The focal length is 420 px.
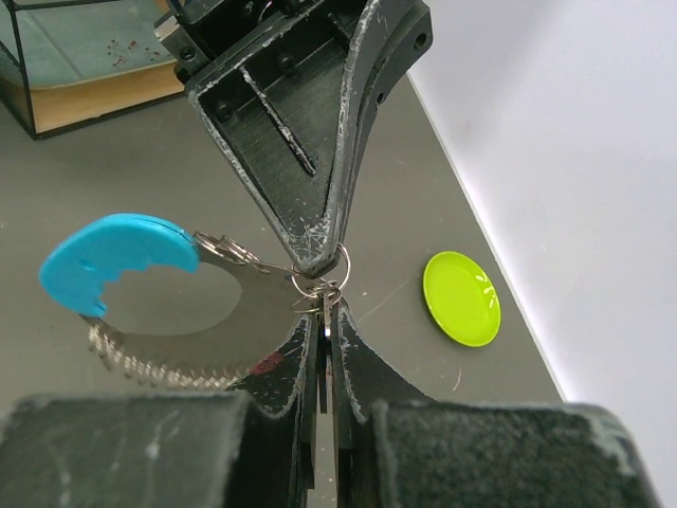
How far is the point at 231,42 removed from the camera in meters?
0.161

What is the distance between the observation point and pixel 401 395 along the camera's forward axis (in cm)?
7.7

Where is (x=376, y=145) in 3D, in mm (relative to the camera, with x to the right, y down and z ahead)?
(64, -191, 708)

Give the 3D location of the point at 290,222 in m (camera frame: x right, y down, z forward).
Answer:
(-0.017, -0.013, 0.151)

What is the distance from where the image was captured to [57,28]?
47.0cm

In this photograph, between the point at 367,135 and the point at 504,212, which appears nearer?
the point at 367,135

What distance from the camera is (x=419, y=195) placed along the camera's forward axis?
27.95 inches

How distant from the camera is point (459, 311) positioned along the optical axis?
0.629 m

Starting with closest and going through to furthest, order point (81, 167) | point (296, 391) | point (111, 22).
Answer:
point (296, 391) < point (81, 167) < point (111, 22)

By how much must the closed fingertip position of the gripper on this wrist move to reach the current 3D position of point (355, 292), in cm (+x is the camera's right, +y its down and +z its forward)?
(2.7, 2.7, 41.1)

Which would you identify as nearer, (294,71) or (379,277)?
(294,71)

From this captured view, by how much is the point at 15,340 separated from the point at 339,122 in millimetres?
374

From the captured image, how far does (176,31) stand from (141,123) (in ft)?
1.372

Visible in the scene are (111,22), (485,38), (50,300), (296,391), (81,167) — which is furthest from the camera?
(485,38)

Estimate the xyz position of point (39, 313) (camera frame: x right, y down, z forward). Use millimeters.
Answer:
(-274, 52, 376)

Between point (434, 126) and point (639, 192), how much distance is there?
37.9 cm

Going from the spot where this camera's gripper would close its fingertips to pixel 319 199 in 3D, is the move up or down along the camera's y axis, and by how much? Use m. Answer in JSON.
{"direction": "up", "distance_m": 0.041}

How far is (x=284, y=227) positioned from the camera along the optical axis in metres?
0.151

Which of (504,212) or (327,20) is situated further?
(504,212)

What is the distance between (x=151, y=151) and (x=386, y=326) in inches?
14.59

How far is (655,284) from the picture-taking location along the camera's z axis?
1.881ft

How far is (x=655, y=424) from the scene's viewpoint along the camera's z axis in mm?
594

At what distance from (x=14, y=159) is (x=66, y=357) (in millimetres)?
214

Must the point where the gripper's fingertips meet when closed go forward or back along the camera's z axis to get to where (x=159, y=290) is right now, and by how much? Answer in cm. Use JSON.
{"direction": "forward", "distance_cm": 28.7}

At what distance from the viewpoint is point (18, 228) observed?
39.6cm

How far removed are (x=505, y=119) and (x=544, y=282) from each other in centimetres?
29.1

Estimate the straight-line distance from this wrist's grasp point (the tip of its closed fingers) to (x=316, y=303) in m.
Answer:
0.008
